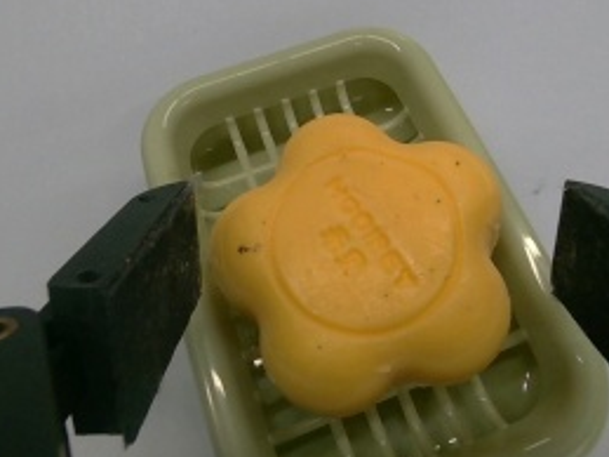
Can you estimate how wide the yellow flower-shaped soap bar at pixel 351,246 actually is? About 2.1 inches
